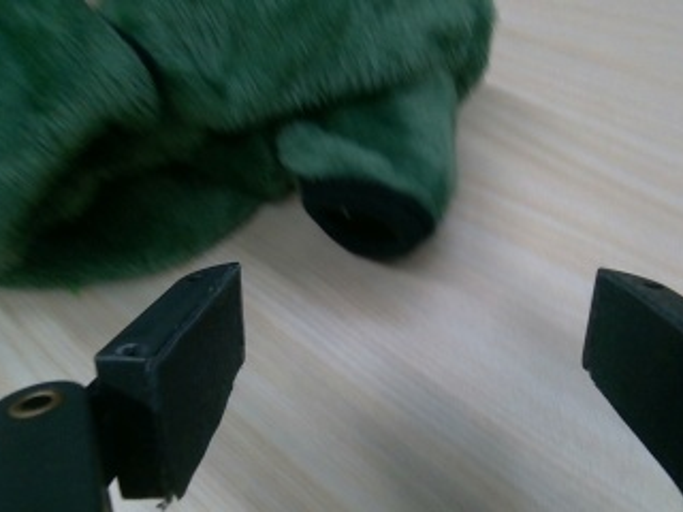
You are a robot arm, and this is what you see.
So how far away from us is the surface at [304, 71] in this picture? Answer in a sentence. Answer: It's 12.6 cm away.
Next, the distance between the surface at [570, 436] and the surface at [385, 171]. Tell me briefly. Answer: Around 9.3 cm.
What's the range from the camera to the surface at [385, 171]? Tell me briefly. Answer: Somewhere near 13.2 cm.
